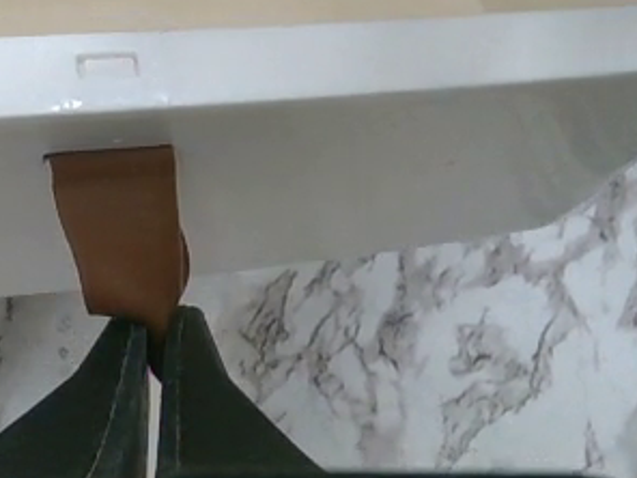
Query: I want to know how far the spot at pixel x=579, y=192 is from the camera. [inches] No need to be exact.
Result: 8
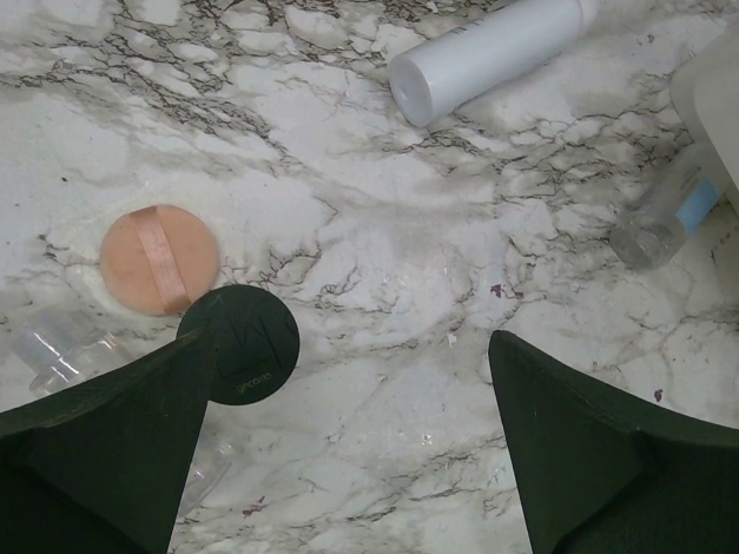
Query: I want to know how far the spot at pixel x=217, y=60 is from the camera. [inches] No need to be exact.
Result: 11
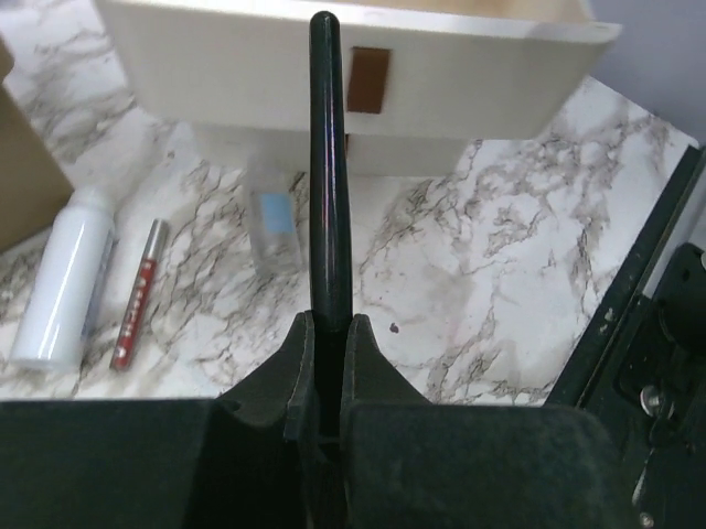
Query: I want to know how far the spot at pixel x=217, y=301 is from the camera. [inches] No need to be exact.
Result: 15
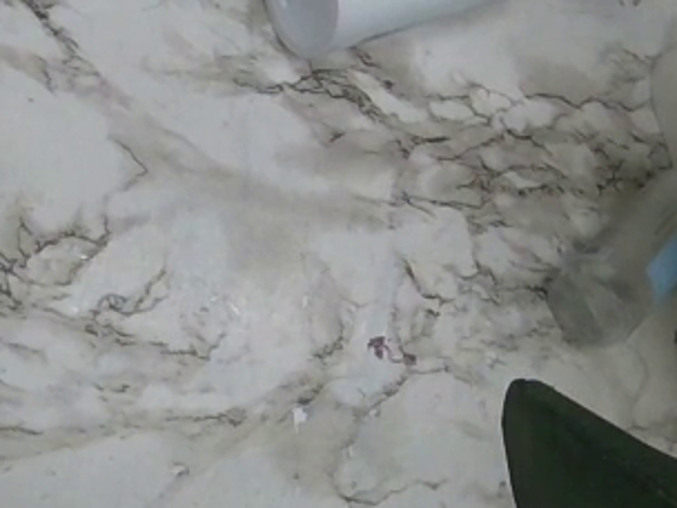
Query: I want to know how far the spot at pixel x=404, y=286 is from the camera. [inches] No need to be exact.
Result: 14
